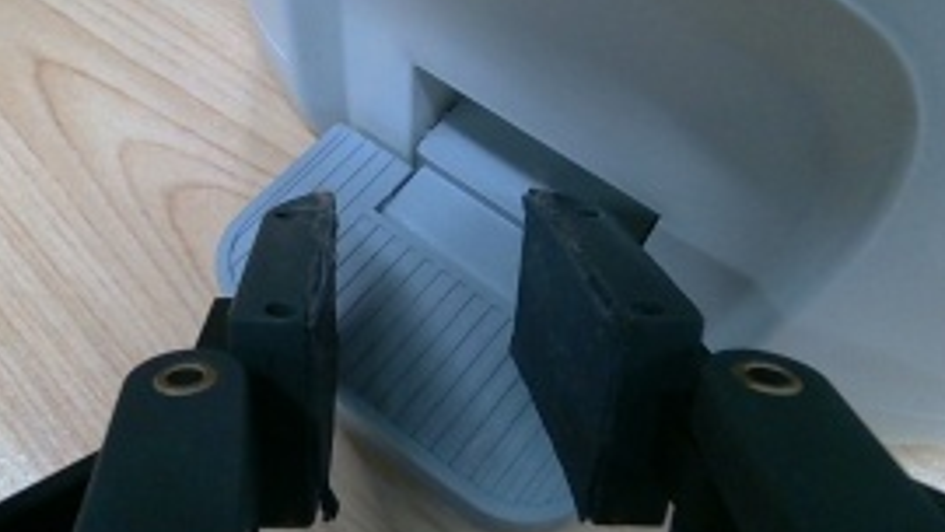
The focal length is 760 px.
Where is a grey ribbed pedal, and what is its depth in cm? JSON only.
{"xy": [432, 393], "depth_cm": 10.0}
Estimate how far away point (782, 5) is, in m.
0.064
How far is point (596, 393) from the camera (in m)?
0.075
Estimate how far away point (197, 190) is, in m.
0.139
